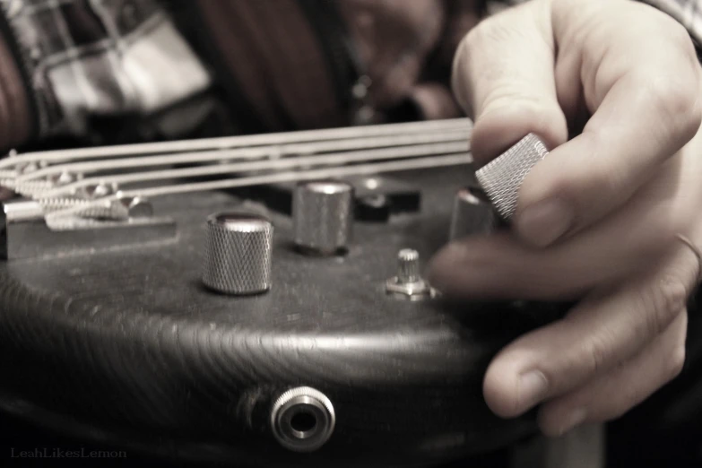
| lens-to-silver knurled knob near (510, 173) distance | 30.3 centimetres |
